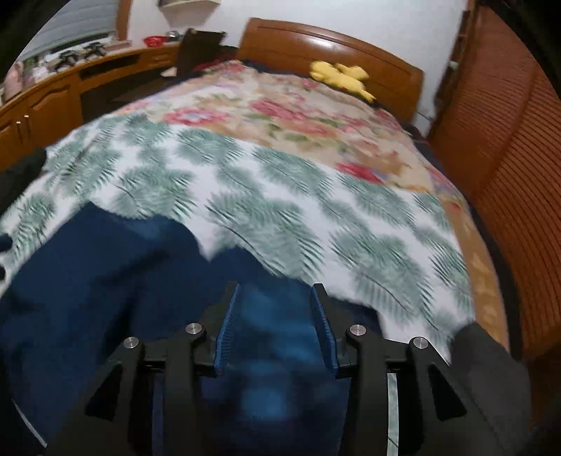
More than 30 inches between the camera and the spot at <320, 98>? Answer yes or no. Yes.
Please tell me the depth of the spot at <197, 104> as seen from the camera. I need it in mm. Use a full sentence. The spot at <197, 104> has a depth from the camera of 663 millimetres.
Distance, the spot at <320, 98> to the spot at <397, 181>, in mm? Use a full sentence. The actual distance between the spot at <320, 98> and the spot at <397, 181> is close to 834 millimetres.
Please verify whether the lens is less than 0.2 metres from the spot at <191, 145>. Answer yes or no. No.
